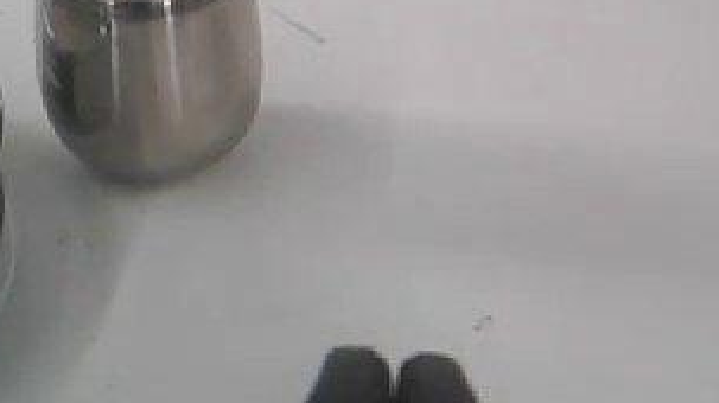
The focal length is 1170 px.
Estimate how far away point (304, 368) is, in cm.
35.5
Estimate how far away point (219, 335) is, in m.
0.37
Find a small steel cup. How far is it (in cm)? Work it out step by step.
Location: (150, 62)
Endpoints: (38, 47), (258, 39)
Span in pixels = sqrt((258 - 38)^2 + (47 - 39)^2) = 220 px
Actual span ≈ 7.5 cm
Distance = focal length * actual span / span in pixels = 1170 * 7.5 / 220 = 39.9 cm
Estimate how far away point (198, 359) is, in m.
0.36
